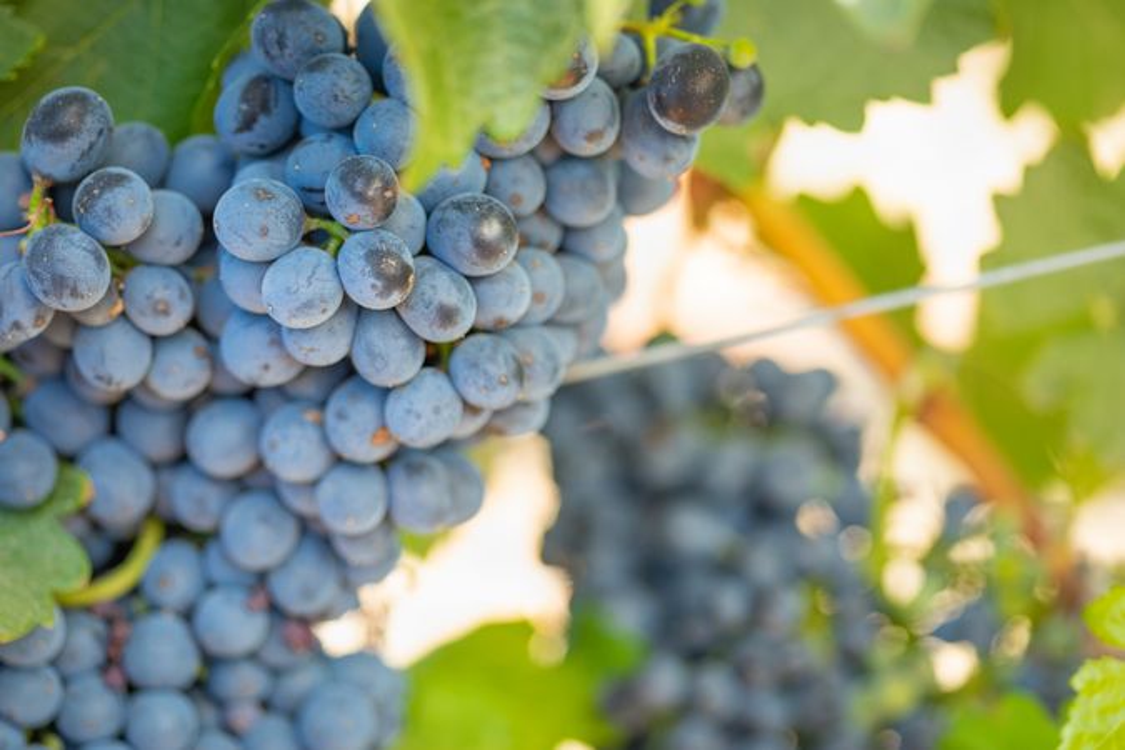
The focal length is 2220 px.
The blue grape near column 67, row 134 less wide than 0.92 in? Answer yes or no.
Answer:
yes
